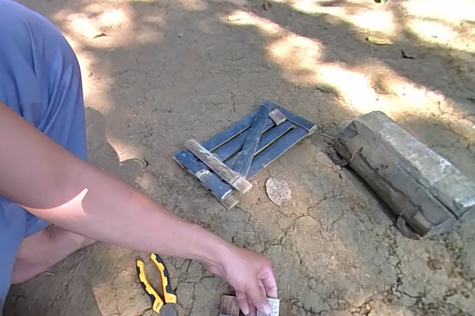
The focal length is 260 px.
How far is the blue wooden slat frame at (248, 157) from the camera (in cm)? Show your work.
Opposite edges: (201, 185), (283, 108)
Physical size ≈ 30.6 cm
Size in the image = √((283 − 201)² + (185 − 108)²) = 112 px
Depth = focal length × physical size ÷ size in the image = 260 × 30.6 ÷ 112 = 71.0 cm
